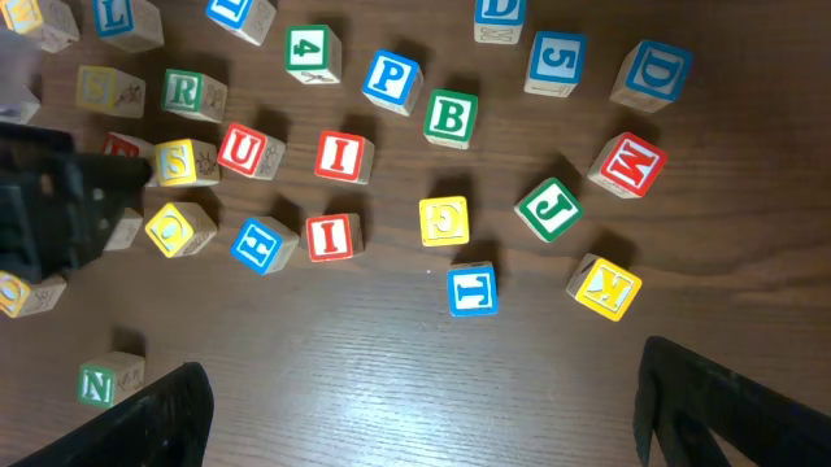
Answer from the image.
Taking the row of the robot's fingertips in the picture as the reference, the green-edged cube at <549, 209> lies above it.
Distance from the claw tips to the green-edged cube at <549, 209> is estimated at 7.6 inches.
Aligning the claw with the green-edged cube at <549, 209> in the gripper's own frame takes 3.3 inches to the right and 1.0 inches down.
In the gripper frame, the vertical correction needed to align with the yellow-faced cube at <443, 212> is 1.2 inches down.
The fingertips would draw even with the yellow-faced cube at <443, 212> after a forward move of 7.1 inches.
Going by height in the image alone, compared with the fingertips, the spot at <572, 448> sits lower.
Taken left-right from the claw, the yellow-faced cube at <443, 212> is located 0.8 inches to the right.
